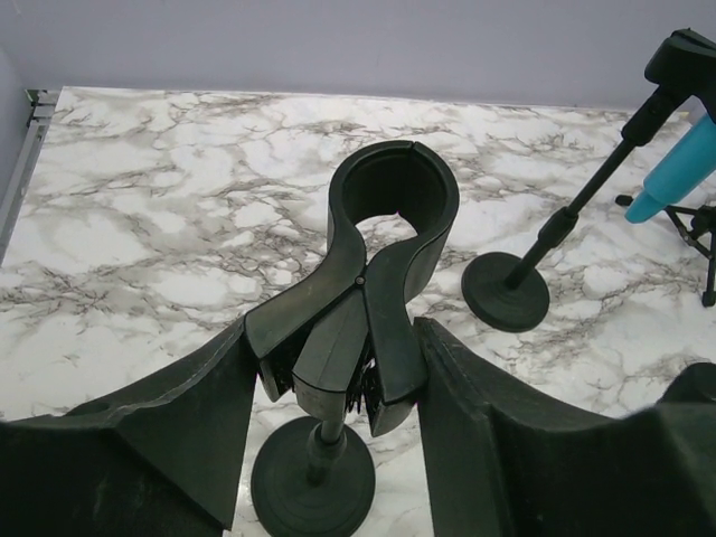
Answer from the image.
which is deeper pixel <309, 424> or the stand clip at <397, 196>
pixel <309, 424>
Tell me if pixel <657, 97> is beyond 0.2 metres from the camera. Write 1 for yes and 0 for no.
1
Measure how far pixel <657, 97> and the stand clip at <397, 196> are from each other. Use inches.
~10.2 inches
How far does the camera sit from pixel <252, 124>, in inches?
~25.2 inches
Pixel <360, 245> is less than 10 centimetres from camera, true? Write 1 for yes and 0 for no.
0
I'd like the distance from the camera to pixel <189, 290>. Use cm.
~47.7 centimetres
